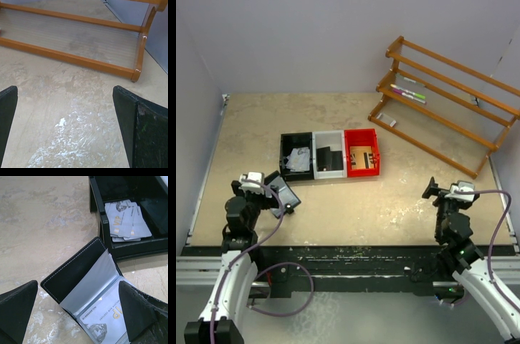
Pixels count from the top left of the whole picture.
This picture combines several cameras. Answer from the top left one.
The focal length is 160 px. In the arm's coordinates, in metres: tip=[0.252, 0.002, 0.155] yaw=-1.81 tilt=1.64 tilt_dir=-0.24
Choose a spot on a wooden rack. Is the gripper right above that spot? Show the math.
Wooden rack: pixel (55, 55)
Spot straight below the gripper: (70, 144)
Gap right in the image ≈ -0.029 m
Gap up in the image ≈ 0.193 m
Image right, in the arm's axes = (cos(yaw), sin(yaw)) = (cos(-1.81), sin(-1.81)) = (-0.237, -0.972)
Image up, in the arm's axes = (-sin(yaw), cos(yaw)) = (0.972, -0.237)
Move = gap right × image right + gap up × image up = -0.029 × (-0.237, -0.972) + 0.193 × (0.972, -0.237) = (0.194, -0.018) m
Goal = tip + move = (0.252, 0.002) + (0.194, -0.018) = (0.446, -0.016) m
Length of the move = √(0.194² + (-0.018)²) = 0.195 m
Lined up (within 0.02 m)? 0.195 ≥ 0.02, so no
